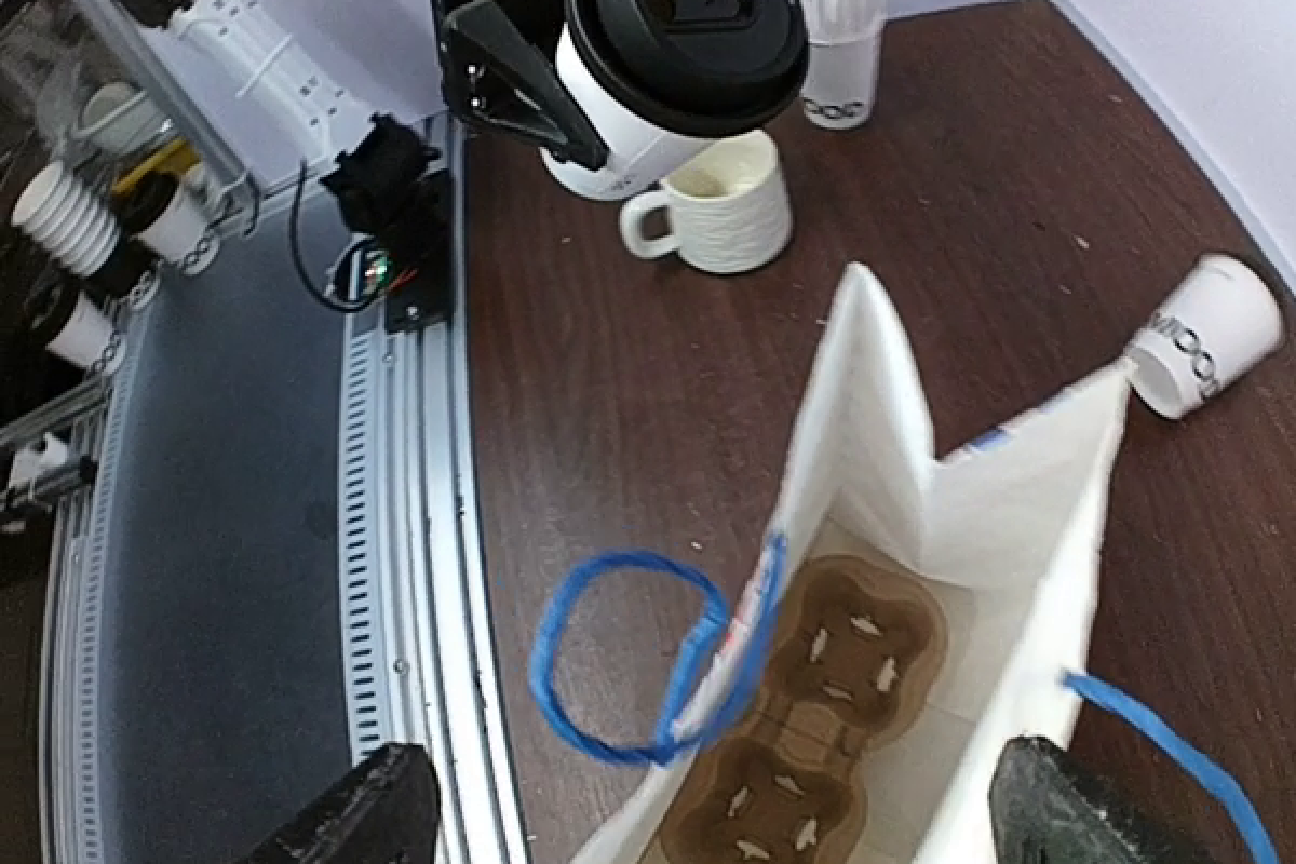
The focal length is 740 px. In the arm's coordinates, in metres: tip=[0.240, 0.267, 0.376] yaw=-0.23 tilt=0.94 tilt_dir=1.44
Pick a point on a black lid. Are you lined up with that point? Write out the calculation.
Black lid: at (683, 14)
Going straight down, the gripper lands at: (798, 783)
Offset right in the picture ≈ -0.008 m
Offset up in the picture ≈ 0.218 m
Picture right, in the arm's axes = (cos(yaw), sin(yaw)) = (cos(-0.23), sin(-0.23)) = (0.974, -0.228)
Picture up, in the arm's axes = (-sin(yaw), cos(yaw)) = (0.228, 0.974)
Move = offset right × picture right + offset up × picture up = -0.008 × (0.974, -0.228) + 0.218 × (0.228, 0.974) = (0.042, 0.214) m
Goal = tip + move = (0.240, 0.267) + (0.042, 0.214) = (0.282, 0.481) m
Distance to move = √(0.042² + 0.214²) = 0.218 m
Lined up (within 0.02 m)? 0.218 ≥ 0.02, so no
